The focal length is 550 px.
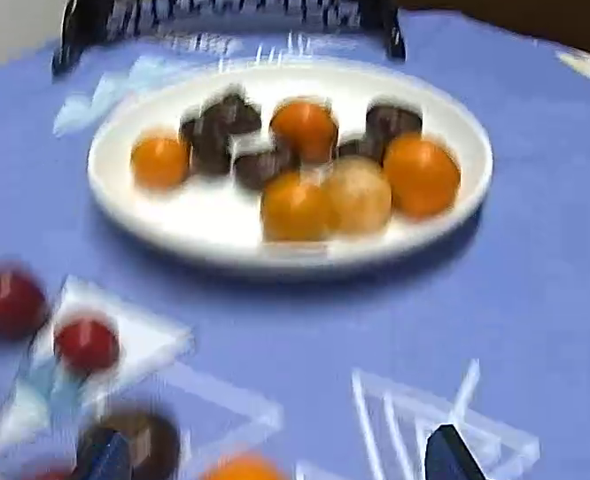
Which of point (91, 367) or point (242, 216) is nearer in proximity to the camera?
point (91, 367)

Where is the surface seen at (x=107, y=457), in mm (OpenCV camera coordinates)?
(-38, 44, 100)

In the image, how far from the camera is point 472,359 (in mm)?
238

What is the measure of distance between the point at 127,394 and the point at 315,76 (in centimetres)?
30.5

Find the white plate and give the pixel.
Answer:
(189,225)

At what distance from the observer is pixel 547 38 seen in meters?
1.08

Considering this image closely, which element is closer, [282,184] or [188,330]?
[188,330]

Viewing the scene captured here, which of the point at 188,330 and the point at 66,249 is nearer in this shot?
the point at 188,330

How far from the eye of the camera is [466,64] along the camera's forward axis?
0.55m

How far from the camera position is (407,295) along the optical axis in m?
0.27

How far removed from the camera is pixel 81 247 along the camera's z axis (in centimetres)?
31.0

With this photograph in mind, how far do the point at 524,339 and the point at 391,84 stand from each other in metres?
0.24

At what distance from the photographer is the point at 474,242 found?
30.4 cm

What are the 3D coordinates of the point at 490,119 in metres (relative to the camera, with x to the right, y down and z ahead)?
(0.164, -0.105, 0.435)

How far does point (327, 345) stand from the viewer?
0.25 meters

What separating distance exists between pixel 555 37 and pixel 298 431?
116.9cm

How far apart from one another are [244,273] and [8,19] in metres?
1.45

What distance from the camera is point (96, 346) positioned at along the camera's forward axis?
22.5 cm
